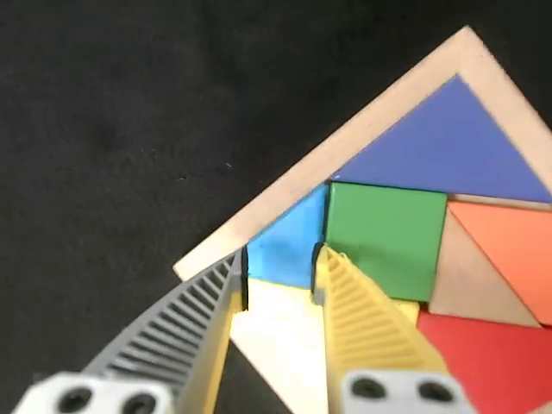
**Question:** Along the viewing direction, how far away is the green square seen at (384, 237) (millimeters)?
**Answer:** 126 mm, roughly.

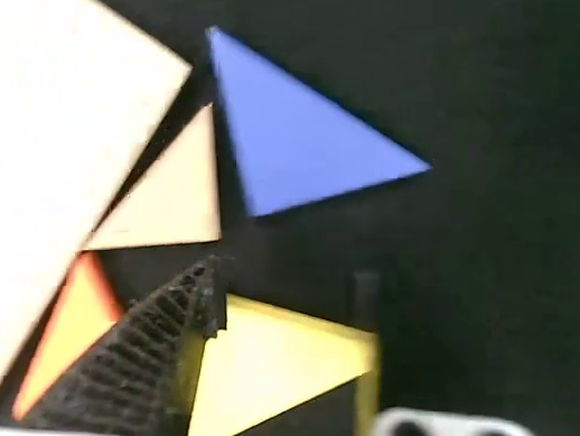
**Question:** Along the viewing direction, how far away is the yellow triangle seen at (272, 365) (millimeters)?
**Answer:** 153 mm, roughly.

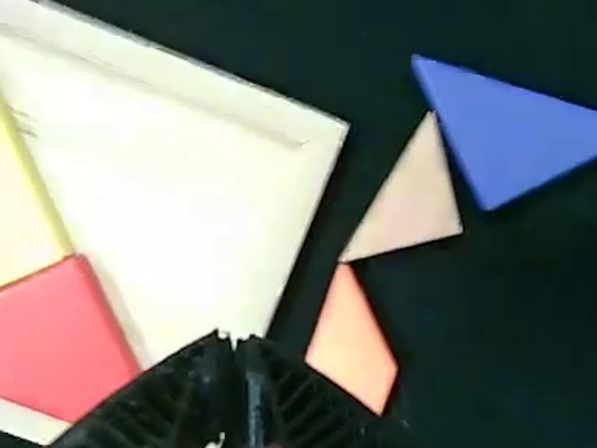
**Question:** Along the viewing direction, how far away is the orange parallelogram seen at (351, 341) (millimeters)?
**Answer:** 207 mm, roughly.

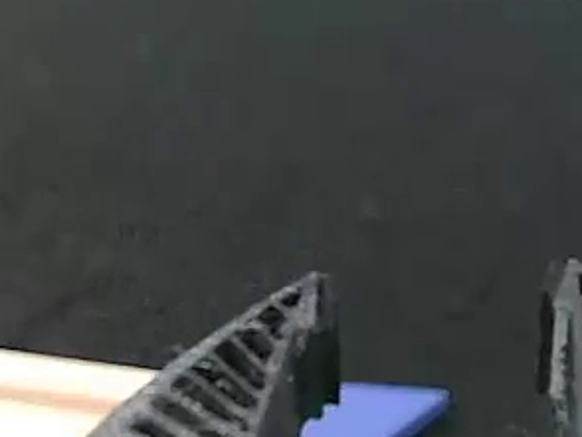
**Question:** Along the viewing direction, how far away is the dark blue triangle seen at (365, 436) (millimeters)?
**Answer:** 234 mm, roughly.

